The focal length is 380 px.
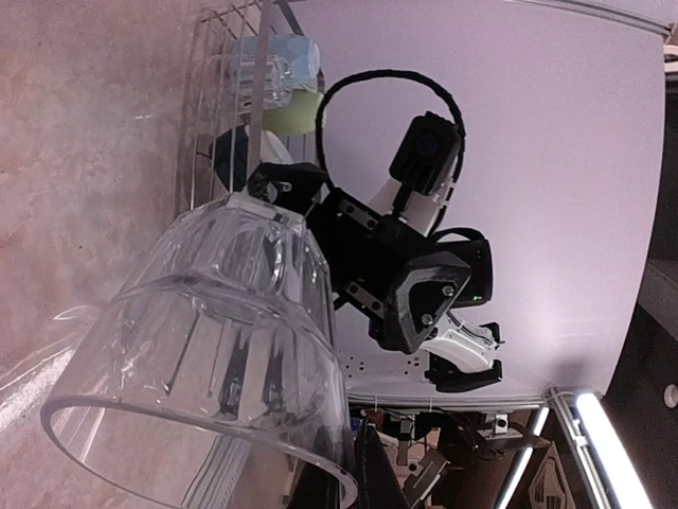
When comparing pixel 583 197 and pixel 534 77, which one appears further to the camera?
pixel 583 197

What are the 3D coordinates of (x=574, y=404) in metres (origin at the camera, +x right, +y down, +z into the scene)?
(0.612, 0.388, 0.791)

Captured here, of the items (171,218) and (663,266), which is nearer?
(171,218)

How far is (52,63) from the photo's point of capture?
0.197 meters

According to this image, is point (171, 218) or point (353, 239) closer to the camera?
point (353, 239)

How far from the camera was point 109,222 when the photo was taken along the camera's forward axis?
0.292m

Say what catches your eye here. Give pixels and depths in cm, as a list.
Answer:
- pale green mug (302, 111): 50.3 cm

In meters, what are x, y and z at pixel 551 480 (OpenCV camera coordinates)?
(1.993, 2.124, 2.695)

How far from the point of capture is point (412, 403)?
3.202ft

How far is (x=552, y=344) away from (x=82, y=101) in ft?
3.420

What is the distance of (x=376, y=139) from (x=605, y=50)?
1.924 ft

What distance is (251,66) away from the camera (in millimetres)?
382

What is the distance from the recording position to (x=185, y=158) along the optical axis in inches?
16.25

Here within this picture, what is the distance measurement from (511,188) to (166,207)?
68.0cm

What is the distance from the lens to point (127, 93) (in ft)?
0.966

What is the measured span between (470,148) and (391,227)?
602 mm

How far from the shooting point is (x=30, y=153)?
0.195 metres

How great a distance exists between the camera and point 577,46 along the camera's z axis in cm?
61.8
